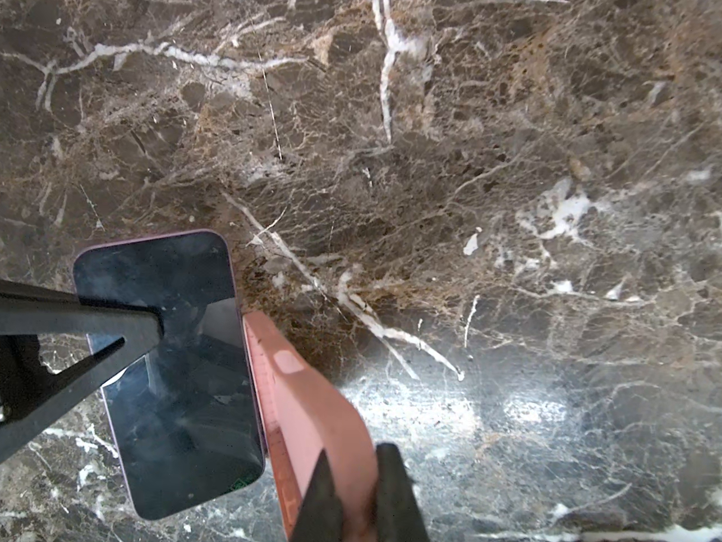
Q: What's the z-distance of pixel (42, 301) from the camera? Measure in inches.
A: 6.8 in
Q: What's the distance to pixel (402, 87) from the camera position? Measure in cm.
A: 19.5 cm
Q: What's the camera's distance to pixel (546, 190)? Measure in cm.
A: 18.5 cm
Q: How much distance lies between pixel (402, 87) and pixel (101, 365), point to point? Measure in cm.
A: 19.6 cm
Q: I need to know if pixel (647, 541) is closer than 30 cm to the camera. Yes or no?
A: yes
